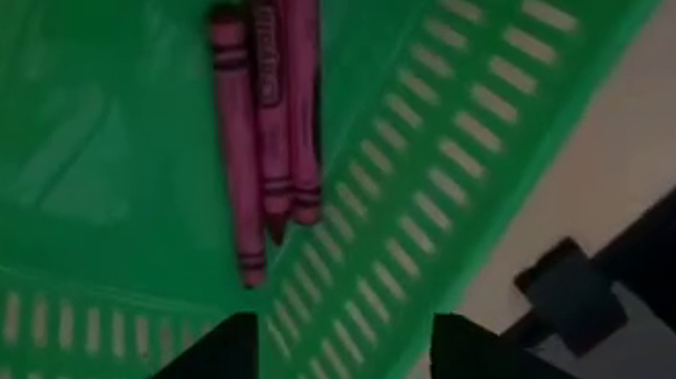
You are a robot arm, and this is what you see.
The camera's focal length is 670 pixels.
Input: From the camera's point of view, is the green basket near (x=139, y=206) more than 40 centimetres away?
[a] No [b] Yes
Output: [a]
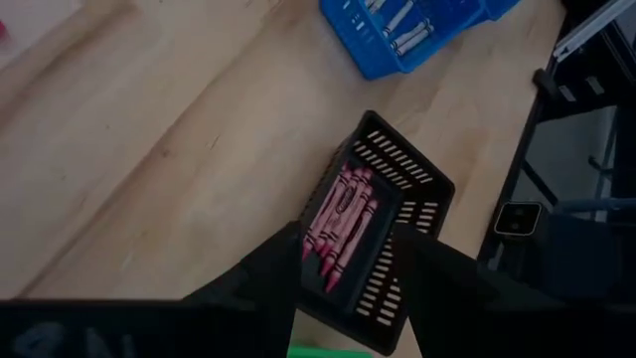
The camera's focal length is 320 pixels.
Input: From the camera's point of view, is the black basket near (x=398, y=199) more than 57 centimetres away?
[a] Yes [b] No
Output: [b]
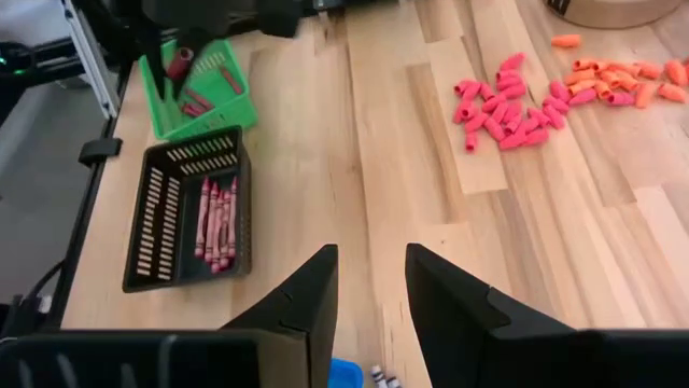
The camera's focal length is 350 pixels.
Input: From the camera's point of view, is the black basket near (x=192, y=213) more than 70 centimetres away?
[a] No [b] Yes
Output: [a]
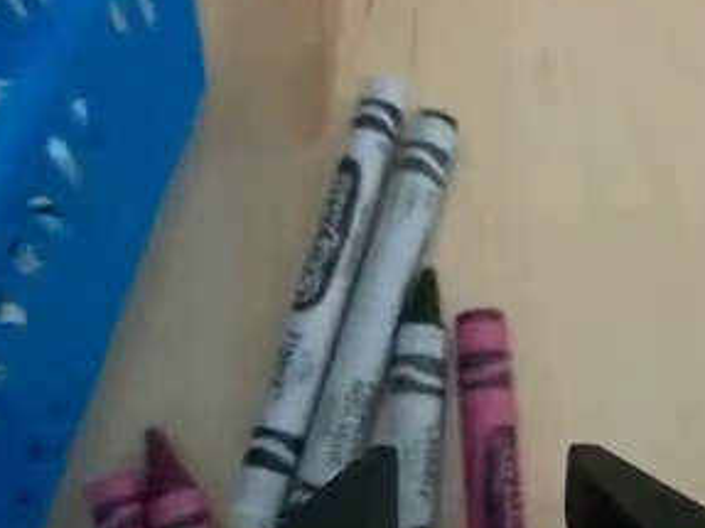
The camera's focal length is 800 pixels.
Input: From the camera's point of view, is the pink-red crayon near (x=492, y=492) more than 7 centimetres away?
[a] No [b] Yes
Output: [b]
